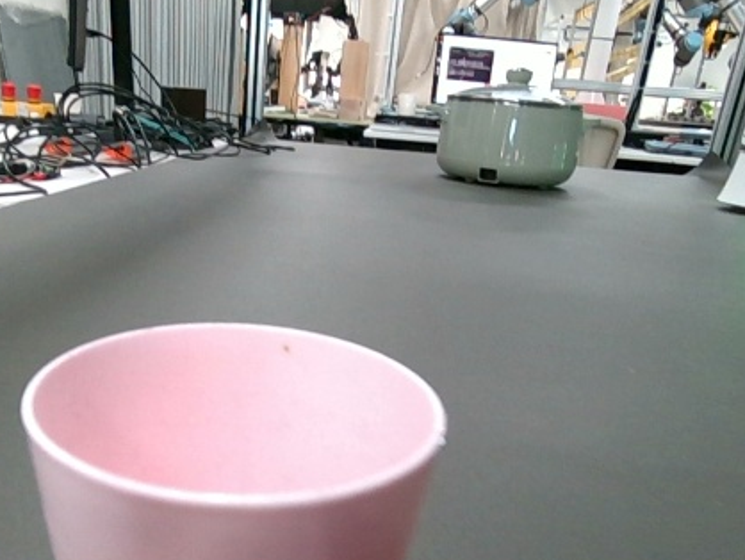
Determine whether the pot at <510, 134> is wider than 0.15 m. (yes/no) Answer: yes
camera to the pot at <510, 134> distance pls
Answer in a sentence. Answer: That's 1.139 m.
In three-dimensional space, how far apart are the pot at <510, 134> and the pink cup at <232, 473>? Answer in a sentence. Answer: The distance is about 1.119 m.
depth of the pink cup at <232, 473>
Tell me briefly. Answer: About 0.164 m from the camera.
